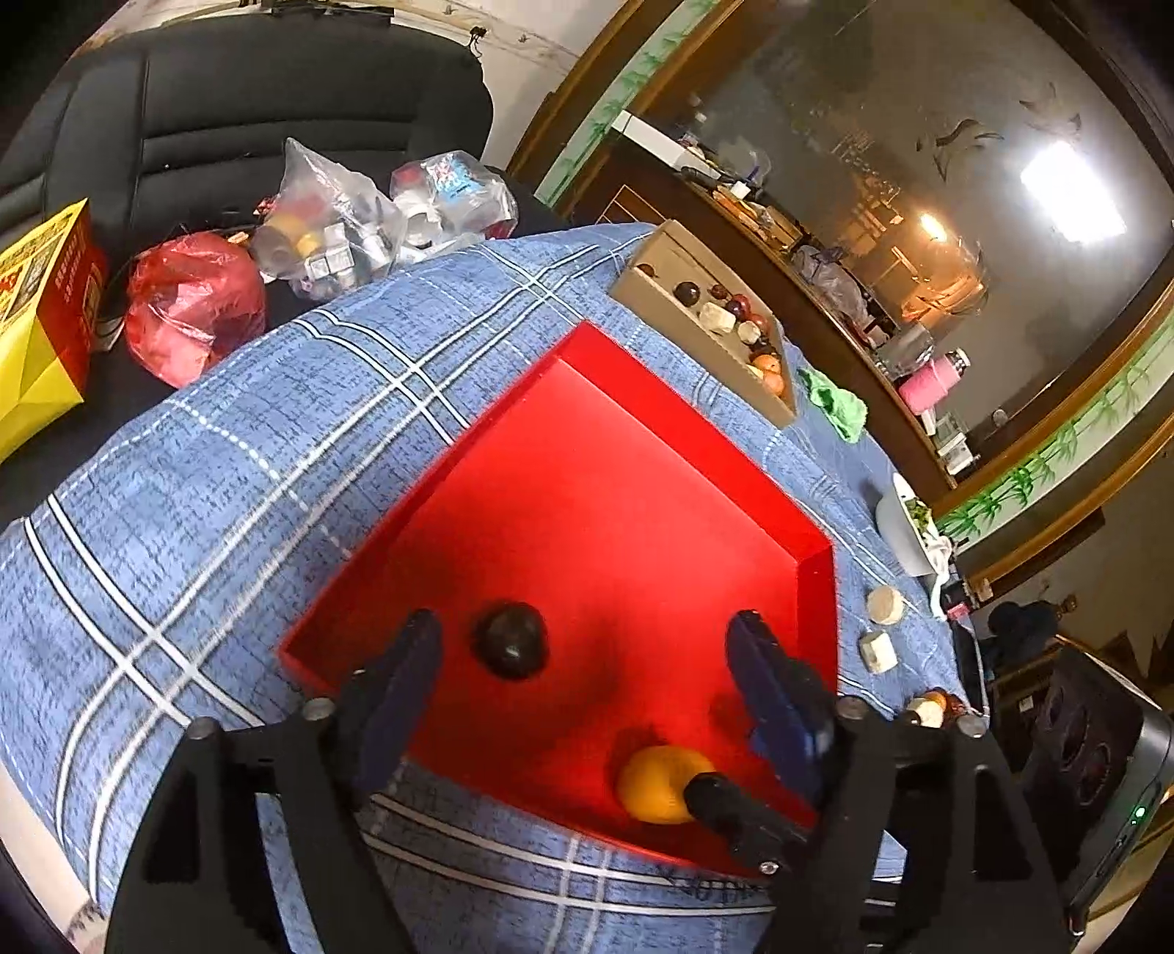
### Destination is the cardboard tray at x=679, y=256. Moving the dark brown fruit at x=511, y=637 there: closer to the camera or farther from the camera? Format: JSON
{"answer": "farther"}

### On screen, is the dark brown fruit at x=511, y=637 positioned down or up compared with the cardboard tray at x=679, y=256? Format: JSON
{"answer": "down"}

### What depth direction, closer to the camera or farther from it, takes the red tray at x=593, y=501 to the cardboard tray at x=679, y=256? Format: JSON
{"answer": "farther"}

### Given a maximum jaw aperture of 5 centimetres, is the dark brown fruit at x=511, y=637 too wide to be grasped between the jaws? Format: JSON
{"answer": false}

